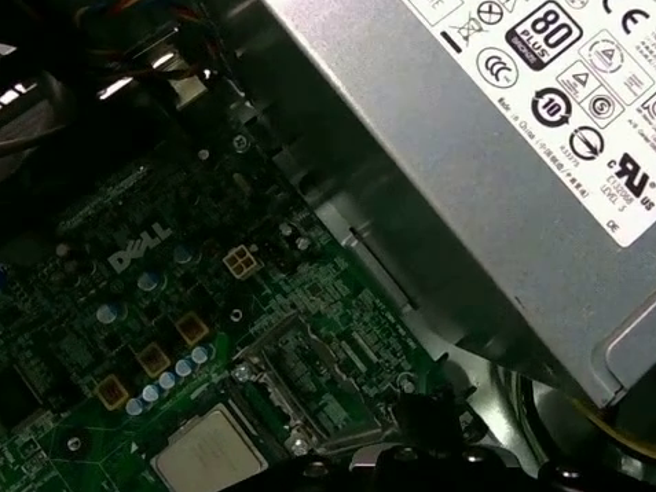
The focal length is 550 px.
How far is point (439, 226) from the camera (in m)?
0.09
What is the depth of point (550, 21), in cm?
9.3
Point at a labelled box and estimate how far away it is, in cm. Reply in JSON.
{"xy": [548, 113], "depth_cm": 9.0}
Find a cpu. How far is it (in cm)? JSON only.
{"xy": [206, 458], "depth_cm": 20.0}
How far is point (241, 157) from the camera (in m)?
0.23
